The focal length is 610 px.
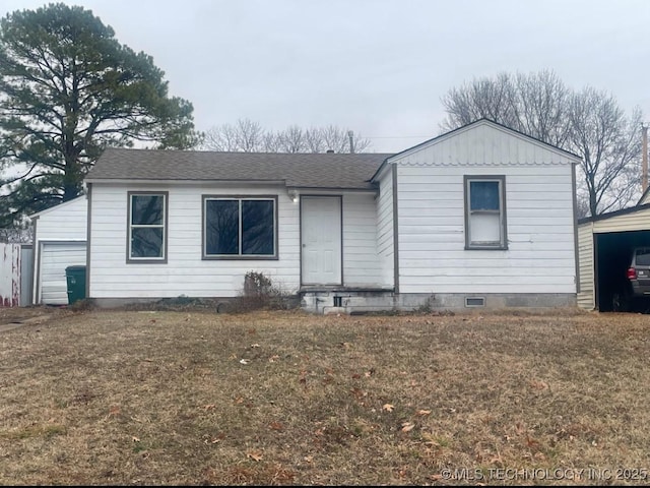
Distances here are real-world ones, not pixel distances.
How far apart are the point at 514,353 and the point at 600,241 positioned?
1166 cm

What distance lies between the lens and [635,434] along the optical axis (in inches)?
203

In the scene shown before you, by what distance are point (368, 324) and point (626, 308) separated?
1003cm

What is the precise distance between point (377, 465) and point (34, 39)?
25.5 m

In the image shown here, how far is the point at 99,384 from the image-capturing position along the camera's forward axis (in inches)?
252

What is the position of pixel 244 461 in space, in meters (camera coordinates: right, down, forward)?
(-0.62, 1.66, 4.65)

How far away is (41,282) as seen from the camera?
19219 millimetres

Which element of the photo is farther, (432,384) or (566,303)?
(566,303)

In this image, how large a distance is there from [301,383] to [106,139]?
74.8 feet

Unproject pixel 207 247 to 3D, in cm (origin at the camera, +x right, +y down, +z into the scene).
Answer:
(-269, 8, 1396)

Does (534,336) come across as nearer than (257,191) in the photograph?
Yes

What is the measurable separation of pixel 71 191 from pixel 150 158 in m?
11.9

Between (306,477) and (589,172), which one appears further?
(589,172)

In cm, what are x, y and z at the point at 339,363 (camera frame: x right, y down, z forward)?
(17, 139, 707)

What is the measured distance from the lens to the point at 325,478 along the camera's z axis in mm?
4426

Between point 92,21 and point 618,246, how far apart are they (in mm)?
22682

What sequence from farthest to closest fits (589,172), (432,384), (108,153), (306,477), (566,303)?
(589,172)
(108,153)
(566,303)
(432,384)
(306,477)

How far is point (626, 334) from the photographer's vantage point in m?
8.83

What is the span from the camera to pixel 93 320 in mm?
11008

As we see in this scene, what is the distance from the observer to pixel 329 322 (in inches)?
401

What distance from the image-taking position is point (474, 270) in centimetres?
1249

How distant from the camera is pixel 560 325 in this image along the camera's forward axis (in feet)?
32.2

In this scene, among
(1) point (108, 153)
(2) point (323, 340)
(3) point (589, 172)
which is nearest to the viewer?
(2) point (323, 340)
